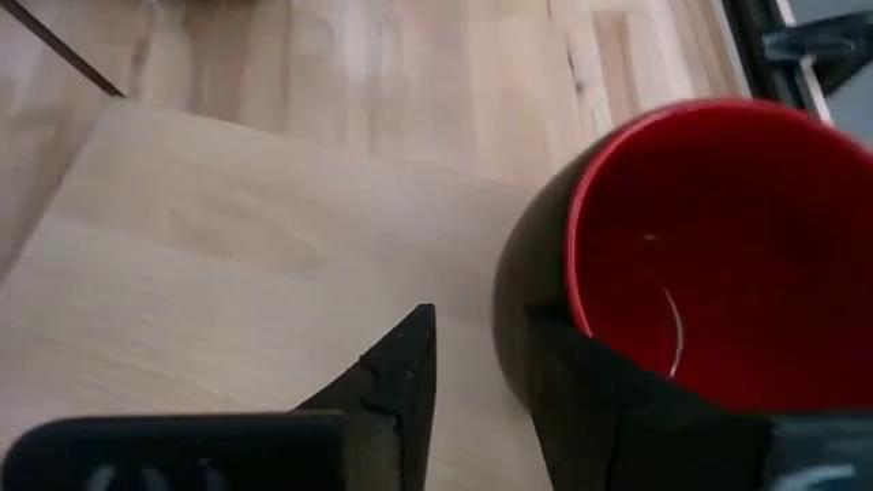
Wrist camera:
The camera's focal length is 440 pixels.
Please report the left/right offset of the red-lined mug at (709, 259) from the gripper.
Answer:
right: 8 cm
how far ahead of the gripper tips is the red-lined mug at (709, 259) along its axis
Answer:
approximately 4 cm
